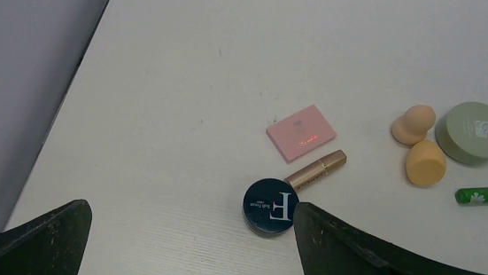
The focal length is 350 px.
**From the middle of the image, which direction, left or right, should a sideways sweep go so that it reaches the border having never met the green compact?**
Left.

**Drawing a vertical divider line midway between the pink palette and the green compact, which side of it is the pink palette on, left or right?**
Left.

